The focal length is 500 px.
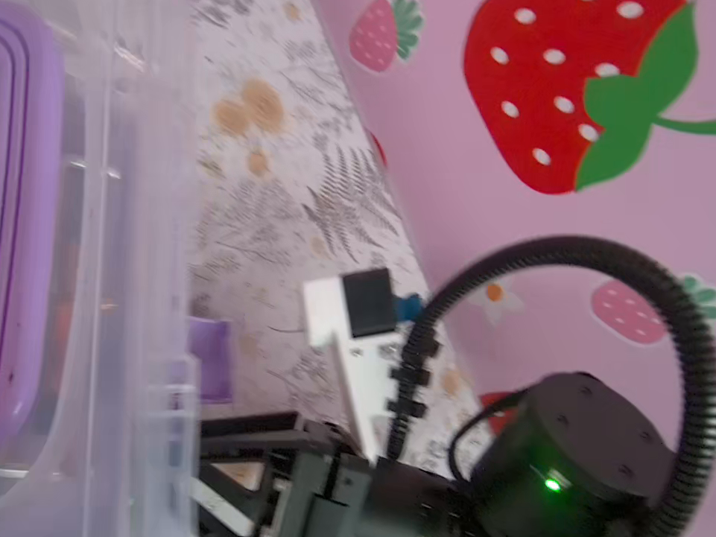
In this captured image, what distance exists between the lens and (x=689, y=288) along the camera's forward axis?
18.05 inches

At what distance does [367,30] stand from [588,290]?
0.344 metres

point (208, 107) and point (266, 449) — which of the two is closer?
point (266, 449)

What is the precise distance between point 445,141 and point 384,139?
0.078 m

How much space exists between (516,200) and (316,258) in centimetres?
21.7

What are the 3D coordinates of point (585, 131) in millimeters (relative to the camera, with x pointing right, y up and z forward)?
(191, 104, 483)

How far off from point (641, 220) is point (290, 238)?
300mm

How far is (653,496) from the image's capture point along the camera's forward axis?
19.0 cm

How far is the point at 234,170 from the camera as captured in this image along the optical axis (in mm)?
409

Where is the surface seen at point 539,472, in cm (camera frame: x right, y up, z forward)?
(7.0, -7.5, 19.5)

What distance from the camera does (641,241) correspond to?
0.474 meters

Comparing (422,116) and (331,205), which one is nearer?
(331,205)

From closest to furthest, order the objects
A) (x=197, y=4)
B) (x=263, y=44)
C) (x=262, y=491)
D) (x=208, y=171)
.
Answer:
(x=262, y=491)
(x=208, y=171)
(x=197, y=4)
(x=263, y=44)

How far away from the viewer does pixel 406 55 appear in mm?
573

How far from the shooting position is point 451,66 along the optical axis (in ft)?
1.792

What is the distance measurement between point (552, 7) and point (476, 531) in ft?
1.362

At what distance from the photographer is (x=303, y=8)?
21.09 inches

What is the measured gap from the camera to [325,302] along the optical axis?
24.5cm

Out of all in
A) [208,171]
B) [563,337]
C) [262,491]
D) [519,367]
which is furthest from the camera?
[519,367]

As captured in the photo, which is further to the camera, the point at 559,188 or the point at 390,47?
the point at 390,47

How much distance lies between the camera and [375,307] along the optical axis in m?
0.248

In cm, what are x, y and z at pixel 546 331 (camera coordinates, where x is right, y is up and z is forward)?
(19.0, -6.5, 54.2)

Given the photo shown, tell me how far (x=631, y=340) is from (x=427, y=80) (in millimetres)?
311
